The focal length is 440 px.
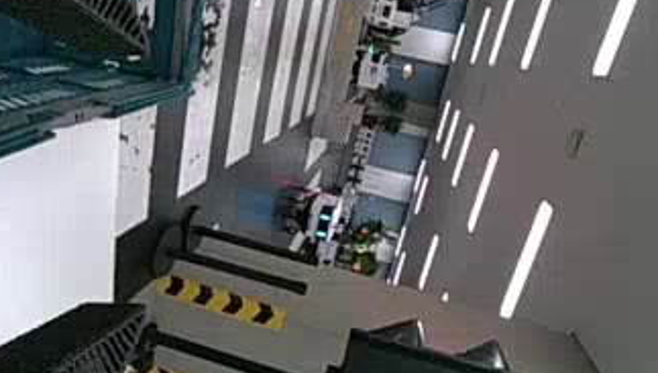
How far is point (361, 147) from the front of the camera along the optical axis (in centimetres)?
1469.4

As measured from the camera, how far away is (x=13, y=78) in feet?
1.124

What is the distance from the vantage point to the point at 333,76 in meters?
6.796

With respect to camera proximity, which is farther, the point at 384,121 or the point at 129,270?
the point at 384,121

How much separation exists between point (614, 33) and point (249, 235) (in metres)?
3.717

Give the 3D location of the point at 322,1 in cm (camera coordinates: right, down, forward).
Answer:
(-7.4, -215.4, 507.5)

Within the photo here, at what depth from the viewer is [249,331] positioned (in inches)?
102.30

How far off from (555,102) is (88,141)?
4.840m

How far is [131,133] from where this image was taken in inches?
77.28

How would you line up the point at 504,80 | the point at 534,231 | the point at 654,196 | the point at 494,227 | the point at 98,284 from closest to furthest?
1. the point at 98,284
2. the point at 654,196
3. the point at 534,231
4. the point at 494,227
5. the point at 504,80

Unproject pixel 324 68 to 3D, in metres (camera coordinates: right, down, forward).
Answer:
(-0.064, -1.714, 6.366)

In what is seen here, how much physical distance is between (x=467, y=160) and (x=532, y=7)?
2.759 meters

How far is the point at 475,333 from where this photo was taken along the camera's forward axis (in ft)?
9.339

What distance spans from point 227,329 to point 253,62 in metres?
1.911

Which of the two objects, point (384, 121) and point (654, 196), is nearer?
point (654, 196)

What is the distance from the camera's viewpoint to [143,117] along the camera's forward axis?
202.6 centimetres

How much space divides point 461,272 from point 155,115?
538.0 centimetres

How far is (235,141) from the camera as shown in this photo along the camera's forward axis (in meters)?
3.353

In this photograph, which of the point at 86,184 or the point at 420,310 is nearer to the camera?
the point at 86,184

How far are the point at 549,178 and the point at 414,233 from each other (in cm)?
775.7

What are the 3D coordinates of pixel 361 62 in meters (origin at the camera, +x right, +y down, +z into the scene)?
(0.645, -2.498, 8.843)

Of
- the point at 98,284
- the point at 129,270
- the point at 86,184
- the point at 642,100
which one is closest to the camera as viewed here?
the point at 86,184

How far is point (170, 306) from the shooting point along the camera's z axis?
104.53 inches
